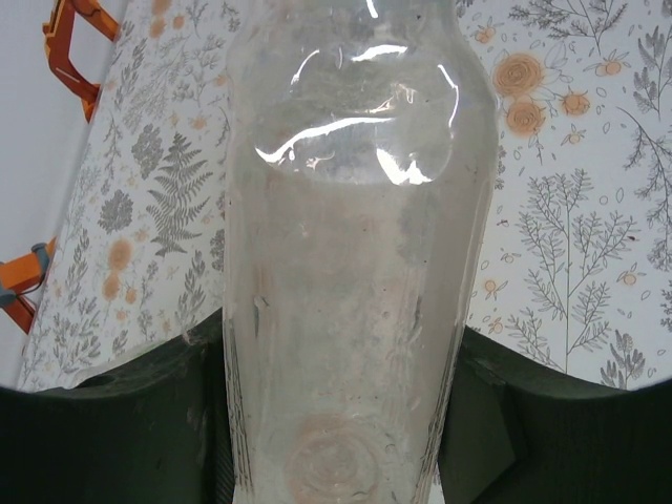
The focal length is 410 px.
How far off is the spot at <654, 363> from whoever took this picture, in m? 0.285 meters.
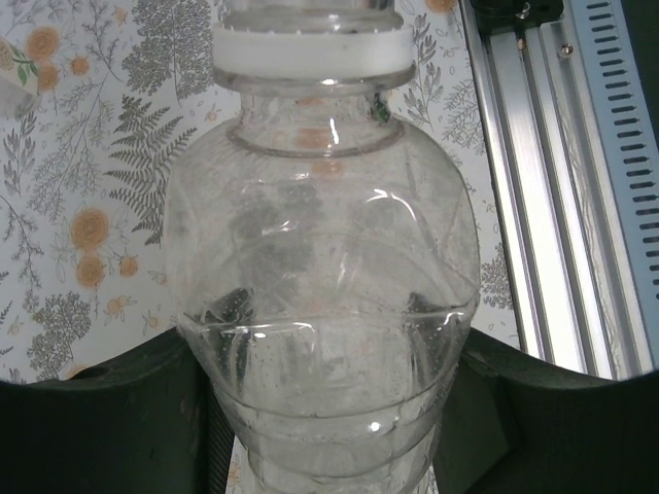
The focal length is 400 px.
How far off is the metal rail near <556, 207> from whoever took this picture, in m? 0.329 meters.
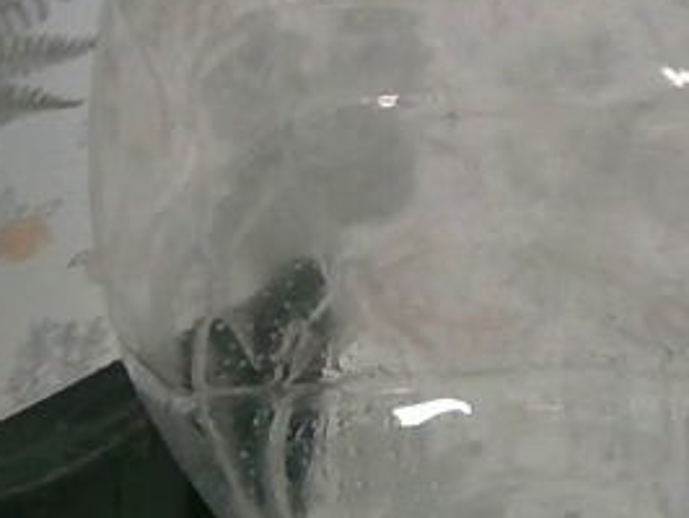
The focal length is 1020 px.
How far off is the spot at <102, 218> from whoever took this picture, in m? 0.360 meters.
